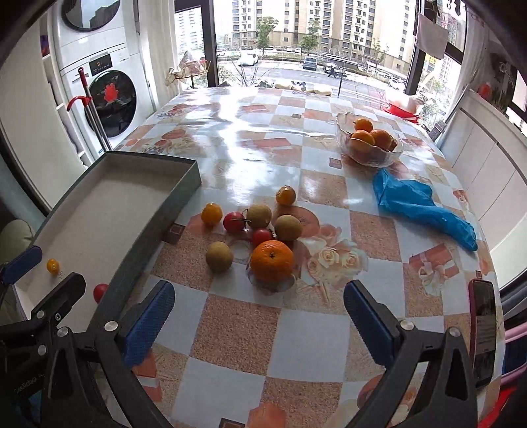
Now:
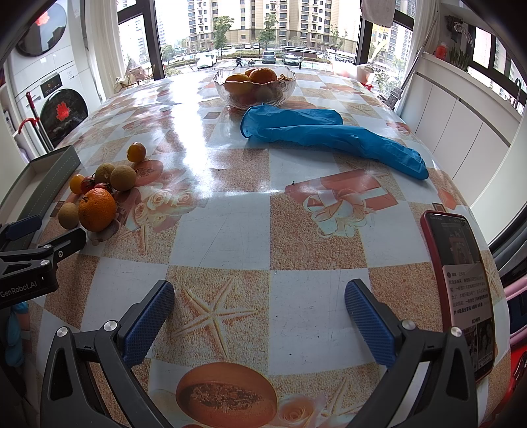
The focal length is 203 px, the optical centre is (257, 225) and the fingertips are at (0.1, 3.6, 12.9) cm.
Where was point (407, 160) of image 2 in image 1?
[468, 237]
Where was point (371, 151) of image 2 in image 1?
[449, 229]
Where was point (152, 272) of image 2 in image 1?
[342, 322]
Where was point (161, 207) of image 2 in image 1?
[334, 266]
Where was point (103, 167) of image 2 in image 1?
[262, 210]
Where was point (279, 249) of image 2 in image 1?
[409, 304]
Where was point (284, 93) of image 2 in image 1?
[390, 155]
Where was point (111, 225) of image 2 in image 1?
[287, 278]
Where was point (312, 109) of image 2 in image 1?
[414, 181]
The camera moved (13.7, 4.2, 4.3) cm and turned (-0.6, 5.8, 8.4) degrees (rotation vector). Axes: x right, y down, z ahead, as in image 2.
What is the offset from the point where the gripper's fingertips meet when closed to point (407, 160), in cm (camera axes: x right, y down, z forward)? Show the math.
Same point in image 1: (468, 237)
Lens distortion: too large to triangulate
Estimated depth ≈ 17.1 cm
Right of the camera ≈ 16.6 cm
Down from the camera ≈ -7.3 cm
Offset = (right, down, depth) − fingertips = (16.6, -7.3, 17.1) − (0.1, 3.6, 12.9) = (16.5, -10.9, 4.2) cm
Between the fingers? no
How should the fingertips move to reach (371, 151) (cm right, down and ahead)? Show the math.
Same point in image 1: (449, 229)
Lens distortion: significant, but it mostly cancels in the depth
Corrected for the turn = (449, 229) rotated by (0.6, -5.8, -8.4) degrees = (412, 202)
Parallax in y = 202 − 151 = 51 px
Pixels from centre = 202 − 225 = -23 px
Depth = (focal length × move down − pixels from centre × move ahead) ÷ parallax = (203 × 4.2 − (-23) × 4.3) ÷ 51 = (852.6 − (-98.9)) ÷ 51 = 951.5 ÷ 51 = 18.7 cm
Right of the camera ≈ 12.4 cm
Down from the camera ≈ -8.1 cm
Offset = (right, down, depth) − fingertips = (12.4, -8.1, 18.7) − (0.1, 3.6, 12.9) = (12.3, -11.7, 5.8) cm
Between the fingers? no
